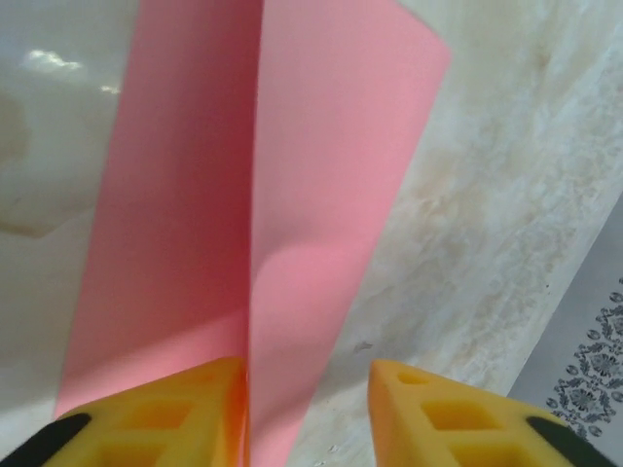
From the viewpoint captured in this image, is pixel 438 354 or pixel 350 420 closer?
pixel 350 420

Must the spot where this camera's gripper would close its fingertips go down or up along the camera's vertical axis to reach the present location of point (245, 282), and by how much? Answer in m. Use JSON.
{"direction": "up", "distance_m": 0.022}

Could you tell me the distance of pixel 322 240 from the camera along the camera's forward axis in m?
0.121

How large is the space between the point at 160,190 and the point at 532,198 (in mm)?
240

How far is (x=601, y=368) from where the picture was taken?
508mm

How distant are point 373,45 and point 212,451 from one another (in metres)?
0.100

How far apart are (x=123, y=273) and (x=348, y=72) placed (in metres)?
0.073

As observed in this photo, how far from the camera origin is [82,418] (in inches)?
2.47

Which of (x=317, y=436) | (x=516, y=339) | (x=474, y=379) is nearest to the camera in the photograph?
(x=317, y=436)

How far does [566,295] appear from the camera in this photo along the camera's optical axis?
523 mm

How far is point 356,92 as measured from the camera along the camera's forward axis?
104 mm

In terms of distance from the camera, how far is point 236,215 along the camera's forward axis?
0.311 ft

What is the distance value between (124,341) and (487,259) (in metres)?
0.211

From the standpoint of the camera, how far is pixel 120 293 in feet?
0.275

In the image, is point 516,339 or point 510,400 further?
point 516,339

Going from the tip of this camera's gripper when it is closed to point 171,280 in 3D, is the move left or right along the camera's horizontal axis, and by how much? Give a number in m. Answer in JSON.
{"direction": "left", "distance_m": 0.032}

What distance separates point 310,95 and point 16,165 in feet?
0.205

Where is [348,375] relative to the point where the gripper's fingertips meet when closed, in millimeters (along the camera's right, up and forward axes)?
(19, -29, 82)

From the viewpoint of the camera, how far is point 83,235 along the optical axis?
0.245 feet

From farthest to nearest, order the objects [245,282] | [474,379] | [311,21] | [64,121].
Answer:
[474,379], [245,282], [311,21], [64,121]

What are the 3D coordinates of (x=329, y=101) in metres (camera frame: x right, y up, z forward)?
(0.006, 0.035, 0.099)

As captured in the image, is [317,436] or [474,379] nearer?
[317,436]

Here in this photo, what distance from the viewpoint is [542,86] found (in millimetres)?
182

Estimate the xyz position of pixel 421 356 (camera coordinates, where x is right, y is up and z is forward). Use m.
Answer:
(0.070, -0.072, 0.229)

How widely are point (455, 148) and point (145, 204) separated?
4.80 inches

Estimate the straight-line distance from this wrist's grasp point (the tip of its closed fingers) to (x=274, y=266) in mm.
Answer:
33

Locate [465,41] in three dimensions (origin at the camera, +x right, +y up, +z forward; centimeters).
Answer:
(5.4, 6.6, 12.7)
